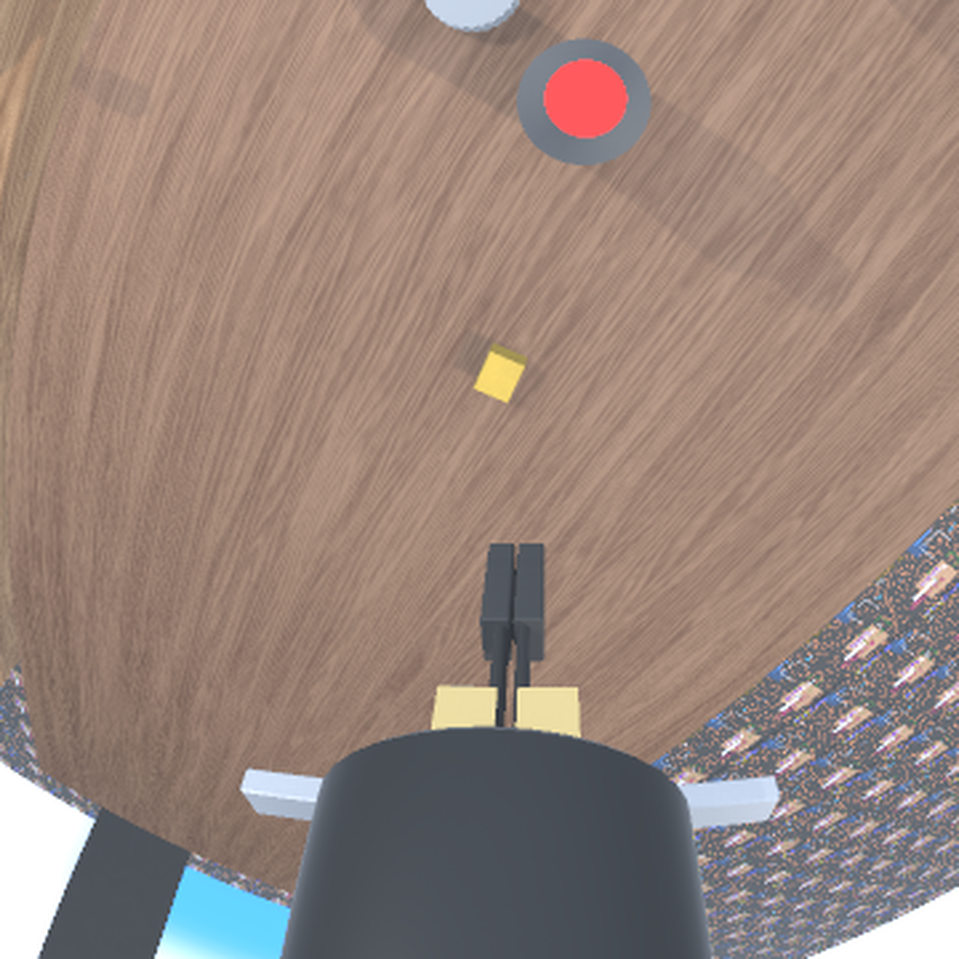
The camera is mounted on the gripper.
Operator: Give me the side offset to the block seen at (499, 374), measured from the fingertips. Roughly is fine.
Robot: About 23 millimeters to the left.
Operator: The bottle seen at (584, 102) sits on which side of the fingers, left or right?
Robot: My answer: right.
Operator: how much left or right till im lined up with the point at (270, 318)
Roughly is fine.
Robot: Best guess: 183 millimeters to the left.
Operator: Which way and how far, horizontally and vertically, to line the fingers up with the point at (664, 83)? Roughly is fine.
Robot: Jog 76 millimeters to the right and 145 millimeters up.
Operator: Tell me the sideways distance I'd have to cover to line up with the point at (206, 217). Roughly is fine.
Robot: Just about 221 millimeters to the left.
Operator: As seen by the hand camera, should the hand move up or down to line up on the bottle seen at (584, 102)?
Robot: Shift up.
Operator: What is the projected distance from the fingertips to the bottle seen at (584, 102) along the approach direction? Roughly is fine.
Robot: Around 103 millimeters to go.
